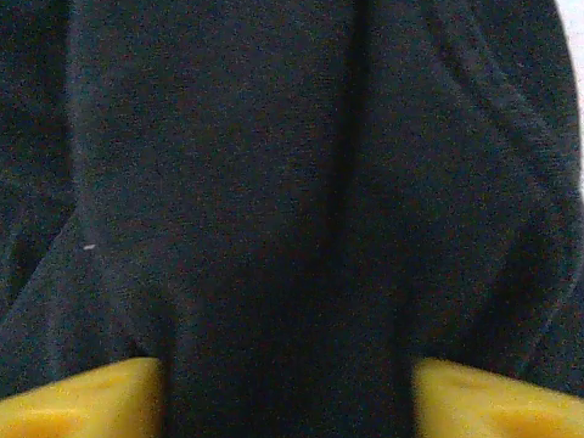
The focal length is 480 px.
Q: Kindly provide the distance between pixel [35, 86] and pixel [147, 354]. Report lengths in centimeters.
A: around 8.3 centimeters
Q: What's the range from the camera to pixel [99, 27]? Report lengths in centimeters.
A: around 8.2 centimeters
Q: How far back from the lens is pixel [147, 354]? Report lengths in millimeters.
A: around 85 millimeters
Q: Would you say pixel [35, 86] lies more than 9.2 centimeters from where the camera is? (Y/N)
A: Y
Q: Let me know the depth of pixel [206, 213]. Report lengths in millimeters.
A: around 77 millimeters
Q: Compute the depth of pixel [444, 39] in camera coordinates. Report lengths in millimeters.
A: around 89 millimeters
